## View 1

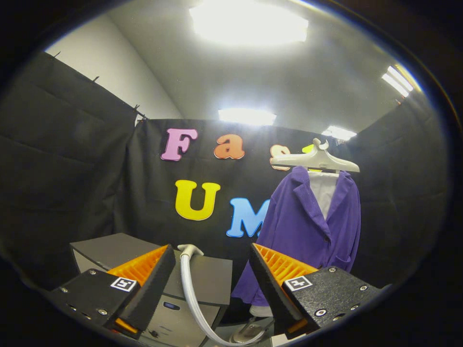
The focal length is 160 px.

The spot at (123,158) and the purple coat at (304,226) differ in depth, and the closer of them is the purple coat at (304,226).
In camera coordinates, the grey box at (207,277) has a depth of 36.8 centimeters.
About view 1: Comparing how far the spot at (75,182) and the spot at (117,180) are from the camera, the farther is the spot at (117,180).
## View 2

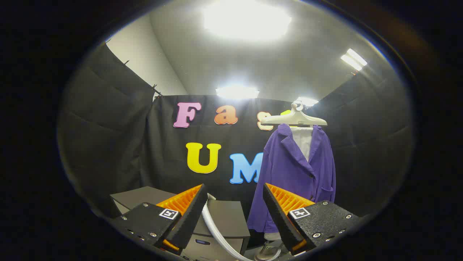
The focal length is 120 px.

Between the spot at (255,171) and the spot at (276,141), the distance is 60.9 centimeters.
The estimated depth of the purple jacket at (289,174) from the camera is 41.9 centimeters.
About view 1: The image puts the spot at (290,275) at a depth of 8.0 centimeters.
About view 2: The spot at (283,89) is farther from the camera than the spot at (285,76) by 55.1 centimeters.
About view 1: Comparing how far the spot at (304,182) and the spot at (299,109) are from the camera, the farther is the spot at (299,109).
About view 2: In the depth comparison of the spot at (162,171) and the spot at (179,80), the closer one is the spot at (162,171).
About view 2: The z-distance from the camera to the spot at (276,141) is 47.6 centimeters.
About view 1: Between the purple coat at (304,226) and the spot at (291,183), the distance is 16.4 centimeters.
